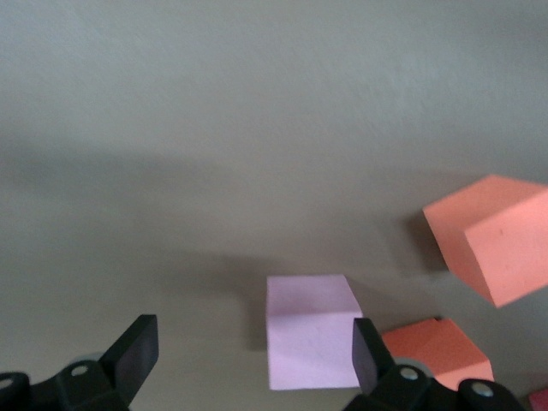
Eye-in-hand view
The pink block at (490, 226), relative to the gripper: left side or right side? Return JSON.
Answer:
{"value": "right"}
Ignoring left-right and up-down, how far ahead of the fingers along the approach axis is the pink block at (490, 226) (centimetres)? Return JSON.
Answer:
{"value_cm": 4.4}
